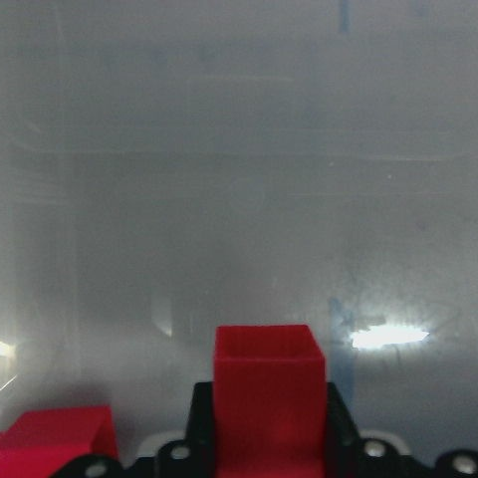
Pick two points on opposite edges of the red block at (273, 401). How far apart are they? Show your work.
True size ≈ 3.1 cm
Edge pixels: (214, 401), (326, 401)
Size in pixels = 326 - 214 = 112 px
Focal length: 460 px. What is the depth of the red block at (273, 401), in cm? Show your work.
Depth = focal length × true size / size in pixels = 460 × 3.1 / 112 = 12.7 cm
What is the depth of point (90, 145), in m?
0.213
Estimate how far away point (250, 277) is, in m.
0.218
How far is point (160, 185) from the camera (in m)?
0.214
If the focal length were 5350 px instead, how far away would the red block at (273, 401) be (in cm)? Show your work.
Depth = focal length × true size / size in pixels = 5350 × 3.1 / 112 = 148.1 cm
